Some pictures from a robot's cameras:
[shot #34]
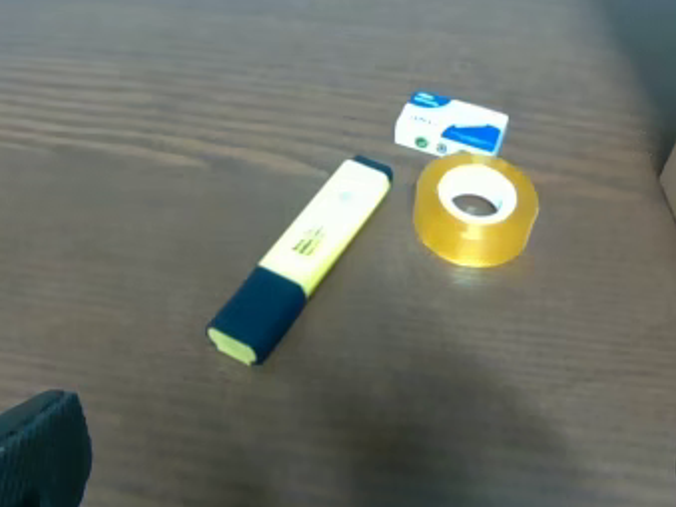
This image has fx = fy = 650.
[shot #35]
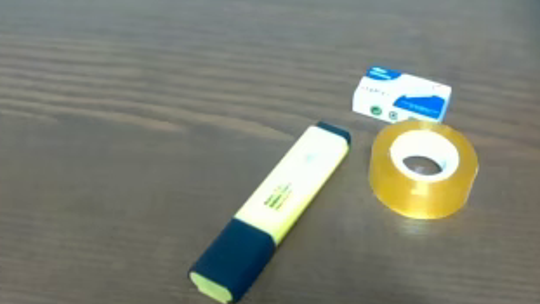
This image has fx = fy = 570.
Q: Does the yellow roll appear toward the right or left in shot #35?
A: Right.
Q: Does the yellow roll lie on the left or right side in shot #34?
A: Right.
